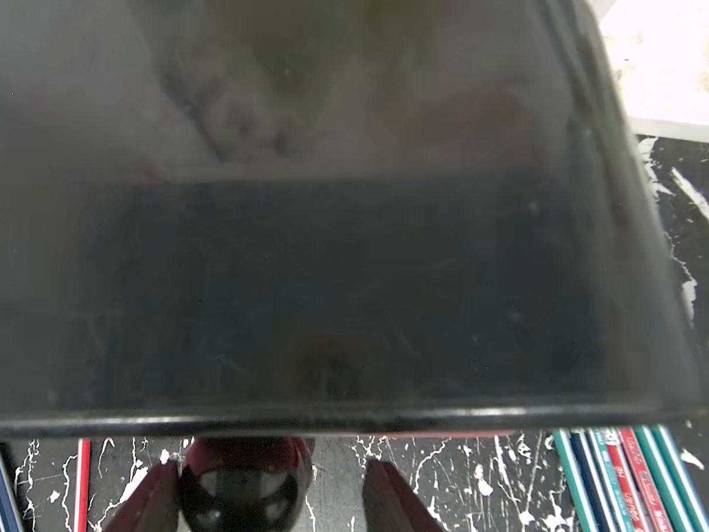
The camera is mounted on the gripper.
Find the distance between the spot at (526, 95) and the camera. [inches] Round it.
4 inches.
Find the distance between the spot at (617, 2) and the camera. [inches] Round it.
11 inches.
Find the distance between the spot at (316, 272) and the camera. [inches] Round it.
3 inches.
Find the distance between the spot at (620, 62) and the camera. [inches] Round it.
12 inches.
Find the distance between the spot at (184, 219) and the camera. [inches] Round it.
3 inches.
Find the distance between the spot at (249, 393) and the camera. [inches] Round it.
3 inches.
